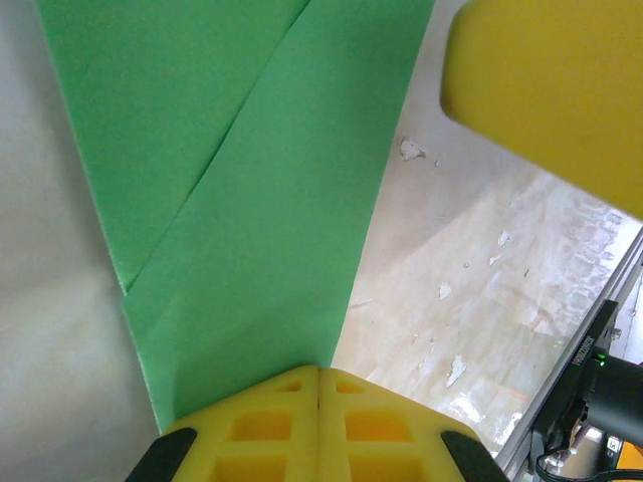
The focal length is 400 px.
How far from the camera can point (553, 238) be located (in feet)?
0.698

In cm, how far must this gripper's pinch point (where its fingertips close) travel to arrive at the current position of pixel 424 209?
5.8

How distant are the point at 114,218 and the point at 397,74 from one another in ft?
0.214

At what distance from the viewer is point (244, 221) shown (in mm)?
69

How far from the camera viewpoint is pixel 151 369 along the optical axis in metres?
0.064

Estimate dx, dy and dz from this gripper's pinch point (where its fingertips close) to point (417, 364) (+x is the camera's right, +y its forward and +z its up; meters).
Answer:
(0.034, 0.039, -0.006)

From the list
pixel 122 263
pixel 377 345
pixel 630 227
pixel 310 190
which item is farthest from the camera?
pixel 630 227

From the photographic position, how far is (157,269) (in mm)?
60

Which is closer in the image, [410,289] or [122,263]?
[122,263]

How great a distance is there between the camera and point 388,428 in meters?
0.072

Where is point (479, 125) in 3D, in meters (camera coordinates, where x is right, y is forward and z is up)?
(0.022, 0.053, 0.016)

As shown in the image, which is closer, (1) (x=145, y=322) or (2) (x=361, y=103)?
(1) (x=145, y=322)

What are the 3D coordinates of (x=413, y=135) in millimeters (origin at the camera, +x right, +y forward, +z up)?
(26, 103, 29)

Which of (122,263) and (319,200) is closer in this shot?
(122,263)

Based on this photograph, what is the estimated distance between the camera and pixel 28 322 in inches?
2.05

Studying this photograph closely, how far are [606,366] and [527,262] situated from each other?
21.5 cm

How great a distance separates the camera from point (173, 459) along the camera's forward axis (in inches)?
2.21

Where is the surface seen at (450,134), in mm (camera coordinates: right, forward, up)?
(40, 116, 33)

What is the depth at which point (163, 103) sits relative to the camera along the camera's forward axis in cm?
5.5

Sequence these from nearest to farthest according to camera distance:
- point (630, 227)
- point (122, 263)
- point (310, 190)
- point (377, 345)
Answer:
point (122, 263) → point (310, 190) → point (377, 345) → point (630, 227)

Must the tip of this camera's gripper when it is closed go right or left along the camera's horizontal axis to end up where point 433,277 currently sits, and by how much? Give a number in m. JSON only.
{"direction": "right", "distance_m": 0.038}

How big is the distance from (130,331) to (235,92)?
4.1 centimetres

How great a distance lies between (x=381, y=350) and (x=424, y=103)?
70 millimetres

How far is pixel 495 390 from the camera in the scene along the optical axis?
0.201m

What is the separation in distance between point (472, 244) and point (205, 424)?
0.112 metres

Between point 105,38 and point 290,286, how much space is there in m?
0.051

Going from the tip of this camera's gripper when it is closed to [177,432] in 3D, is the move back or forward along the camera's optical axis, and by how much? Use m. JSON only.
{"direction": "back", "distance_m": 0.031}
